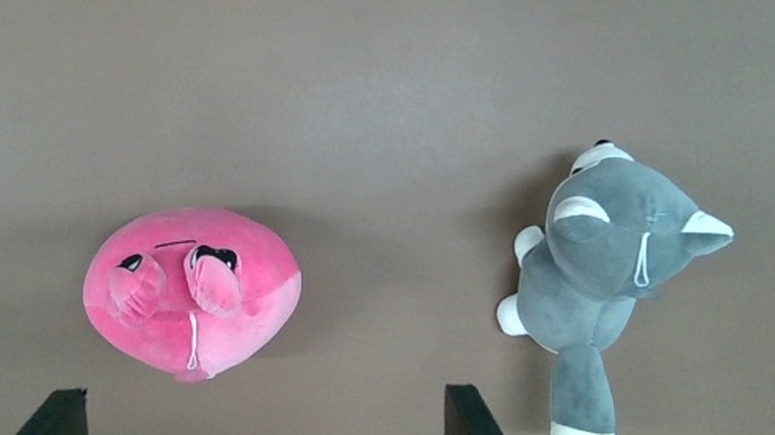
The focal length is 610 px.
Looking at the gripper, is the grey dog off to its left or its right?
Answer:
Easy: right.
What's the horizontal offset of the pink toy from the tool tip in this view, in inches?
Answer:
2.7 in left, more or less.
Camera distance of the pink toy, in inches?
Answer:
Close to 17.5 in.
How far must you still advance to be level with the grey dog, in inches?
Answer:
The grey dog is 12.3 in ahead.
